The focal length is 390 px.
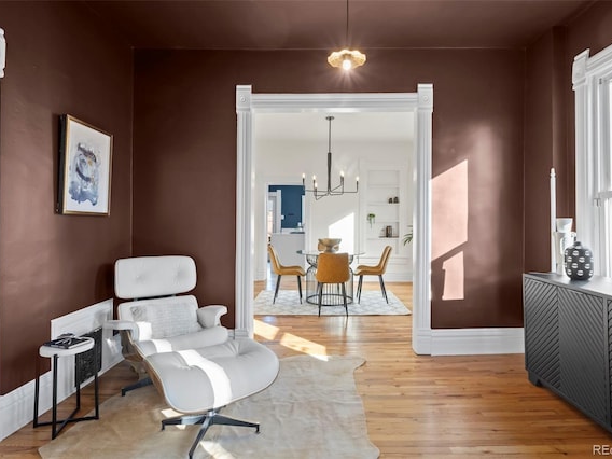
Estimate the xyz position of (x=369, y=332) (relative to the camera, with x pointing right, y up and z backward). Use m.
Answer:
(0.68, -1.11, -4.15)

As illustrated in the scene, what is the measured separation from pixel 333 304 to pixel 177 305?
9.78 ft

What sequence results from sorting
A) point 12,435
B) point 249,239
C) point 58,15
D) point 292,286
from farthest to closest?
point 292,286
point 249,239
point 58,15
point 12,435

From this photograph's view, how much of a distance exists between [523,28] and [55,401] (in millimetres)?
4223

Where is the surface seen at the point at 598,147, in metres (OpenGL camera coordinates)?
(2.14, 0.60, -2.76)

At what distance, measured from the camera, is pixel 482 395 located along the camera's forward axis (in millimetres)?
2637

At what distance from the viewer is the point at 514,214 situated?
3508mm

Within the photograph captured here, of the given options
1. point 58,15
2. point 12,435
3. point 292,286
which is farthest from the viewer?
point 292,286

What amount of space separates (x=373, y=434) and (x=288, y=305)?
3.36 metres

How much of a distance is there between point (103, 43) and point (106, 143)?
81cm

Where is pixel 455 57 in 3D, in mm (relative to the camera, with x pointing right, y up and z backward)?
(1374, 1580, -3516)

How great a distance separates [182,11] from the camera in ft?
9.73

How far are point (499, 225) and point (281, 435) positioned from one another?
2633mm

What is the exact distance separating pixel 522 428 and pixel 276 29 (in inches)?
131

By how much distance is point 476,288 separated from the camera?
352 centimetres

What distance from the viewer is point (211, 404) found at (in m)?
1.91

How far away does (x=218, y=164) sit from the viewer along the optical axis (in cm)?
357

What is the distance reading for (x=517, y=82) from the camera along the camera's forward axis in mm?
3501

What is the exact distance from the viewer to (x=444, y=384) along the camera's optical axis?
2840mm

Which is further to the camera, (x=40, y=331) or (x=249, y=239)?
(x=249, y=239)

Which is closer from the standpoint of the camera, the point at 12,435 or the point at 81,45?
the point at 12,435

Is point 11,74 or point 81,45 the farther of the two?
point 81,45

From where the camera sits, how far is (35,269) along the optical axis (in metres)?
2.42
